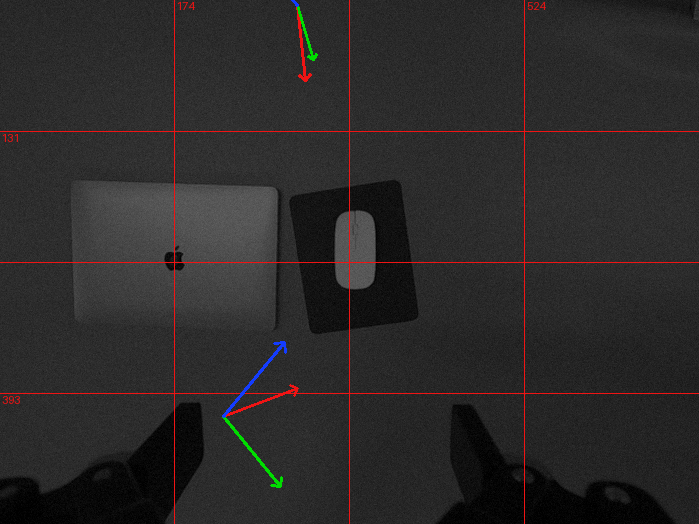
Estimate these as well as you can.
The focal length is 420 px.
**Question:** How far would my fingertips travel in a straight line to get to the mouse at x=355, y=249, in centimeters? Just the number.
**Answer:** 45

